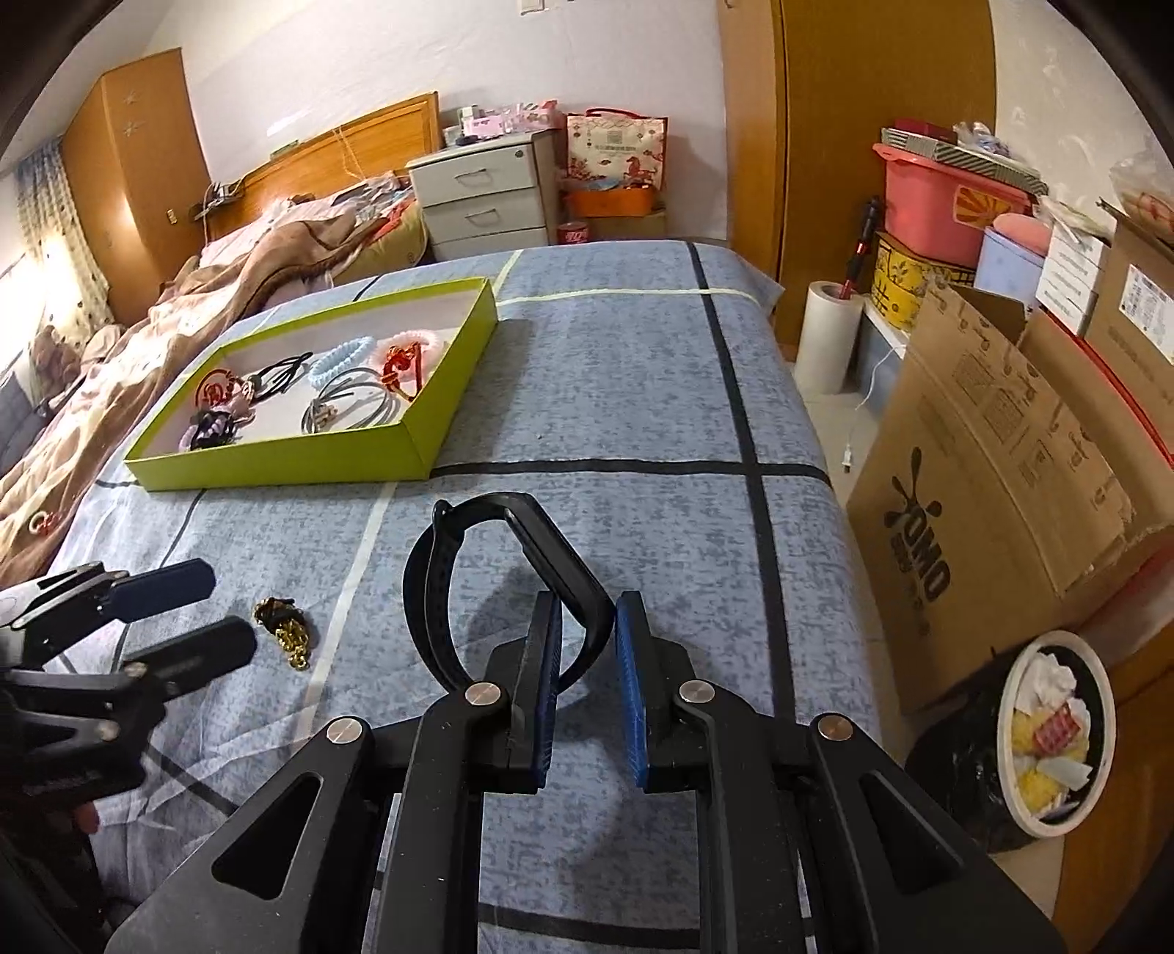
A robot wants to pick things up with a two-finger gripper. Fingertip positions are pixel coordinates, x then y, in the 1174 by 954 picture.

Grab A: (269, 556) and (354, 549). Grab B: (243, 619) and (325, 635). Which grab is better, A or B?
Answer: B

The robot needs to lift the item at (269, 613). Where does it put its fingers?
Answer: [[250, 662], [319, 577]]

